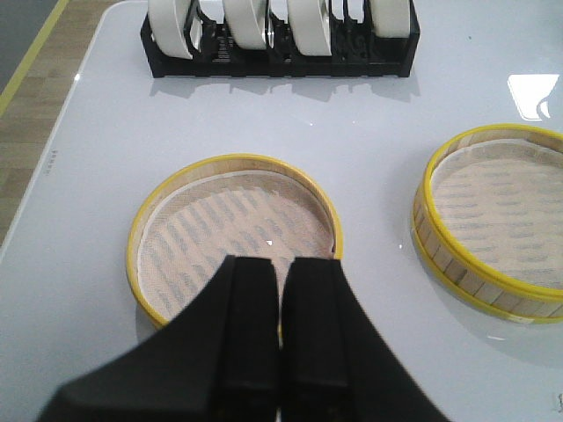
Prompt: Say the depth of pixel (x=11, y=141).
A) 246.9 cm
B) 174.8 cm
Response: B

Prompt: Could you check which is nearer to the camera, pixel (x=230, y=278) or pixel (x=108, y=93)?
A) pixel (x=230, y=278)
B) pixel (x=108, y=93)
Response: A

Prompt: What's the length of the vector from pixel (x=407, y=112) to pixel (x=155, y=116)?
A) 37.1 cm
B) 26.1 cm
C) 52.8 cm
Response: A

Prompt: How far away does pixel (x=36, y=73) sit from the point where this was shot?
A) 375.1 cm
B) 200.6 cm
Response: B

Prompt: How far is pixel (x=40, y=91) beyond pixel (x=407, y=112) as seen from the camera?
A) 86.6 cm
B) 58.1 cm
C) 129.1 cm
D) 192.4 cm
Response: C

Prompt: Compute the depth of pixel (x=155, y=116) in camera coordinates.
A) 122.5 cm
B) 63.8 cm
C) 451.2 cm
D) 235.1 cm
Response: B

